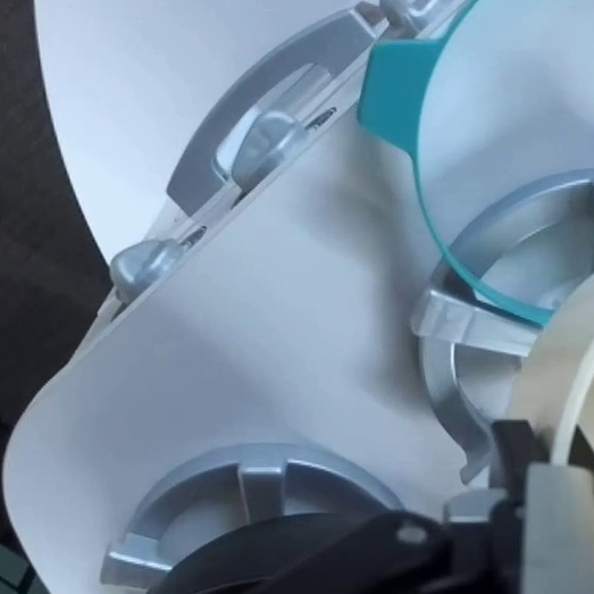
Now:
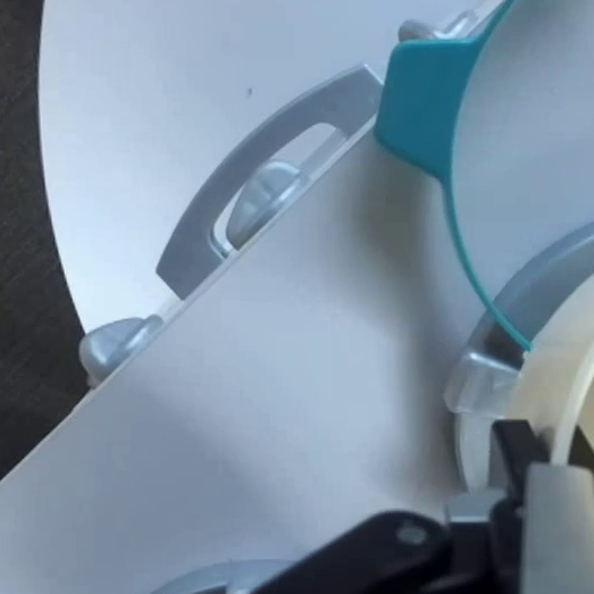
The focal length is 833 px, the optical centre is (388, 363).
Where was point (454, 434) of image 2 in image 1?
[418, 352]
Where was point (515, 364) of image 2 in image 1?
[466, 300]
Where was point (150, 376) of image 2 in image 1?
[173, 297]
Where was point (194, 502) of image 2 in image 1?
[209, 398]
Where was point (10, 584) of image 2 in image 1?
[63, 459]
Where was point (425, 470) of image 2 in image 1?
[395, 374]
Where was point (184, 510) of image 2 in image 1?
[201, 404]
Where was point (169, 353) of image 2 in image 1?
[188, 279]
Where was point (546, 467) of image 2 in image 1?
on the gripper
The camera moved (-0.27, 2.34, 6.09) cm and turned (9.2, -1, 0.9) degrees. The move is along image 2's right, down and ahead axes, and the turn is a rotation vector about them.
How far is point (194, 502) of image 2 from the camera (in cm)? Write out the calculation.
Match in image 1: (209, 398)
Lens distortion: small
Without the rotation = (209, 398) rotated by (-9.2, 1, -0.9) degrees = (222, 536)
Parallax in y = 536 - 502 = 34 px
Pixels from centre = 536 - 363 = 173 px
Depth = (focal length * move down - pixels from centre * move ahead) / parallax = (833 * 2.34 - 173 * 6.09) / 34 = (1949.22 - 1053.57) / 34 = 895.65 / 34 = 26.3 cm
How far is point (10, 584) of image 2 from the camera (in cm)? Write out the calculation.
Match in image 1: (63, 459)
Lens distortion: small
Without the rotation = (63, 459) rotated by (-9.2, 1, -0.9) degrees = (72, 602)
Parallax in x = 72 - 10 = 62 px
Pixels from centre = 72 - 388 = -316 px
Depth = (focal length * move right - pixels from centre * move ahead) / parallax = (833 * (-0.27) - (-316) * 6.09) / 62 = (-224.91 - (-1924.44)) / 62 = 1699.53 / 62 = 27.4 cm
